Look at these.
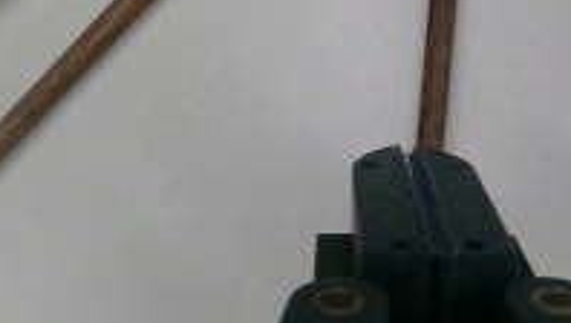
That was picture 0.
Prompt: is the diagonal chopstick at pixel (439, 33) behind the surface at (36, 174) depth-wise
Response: No

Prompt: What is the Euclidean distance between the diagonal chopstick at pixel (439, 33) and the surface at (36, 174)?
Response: 11.0 centimeters

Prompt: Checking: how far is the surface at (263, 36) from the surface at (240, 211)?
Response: 4.5 centimeters

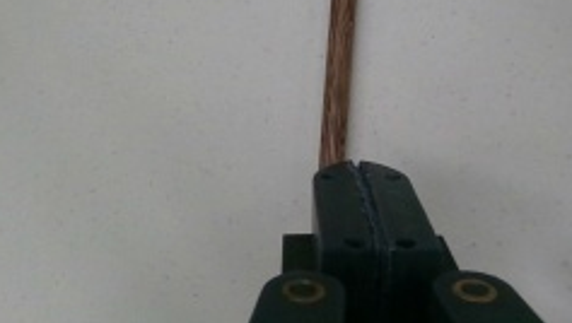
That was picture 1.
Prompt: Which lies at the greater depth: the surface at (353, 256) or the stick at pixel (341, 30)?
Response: The stick at pixel (341, 30)

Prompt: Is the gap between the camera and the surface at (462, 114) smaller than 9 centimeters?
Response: No

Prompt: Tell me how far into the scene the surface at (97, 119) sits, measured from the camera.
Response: 14.6 centimeters

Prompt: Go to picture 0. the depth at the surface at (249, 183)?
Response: 15.4 centimeters

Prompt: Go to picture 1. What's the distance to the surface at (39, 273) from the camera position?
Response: 13.9 centimeters

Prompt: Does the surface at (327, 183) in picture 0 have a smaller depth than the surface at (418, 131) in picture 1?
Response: No

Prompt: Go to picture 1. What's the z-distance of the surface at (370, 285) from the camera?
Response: 7.2 centimeters

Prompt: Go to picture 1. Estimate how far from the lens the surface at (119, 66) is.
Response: 14.9 centimeters

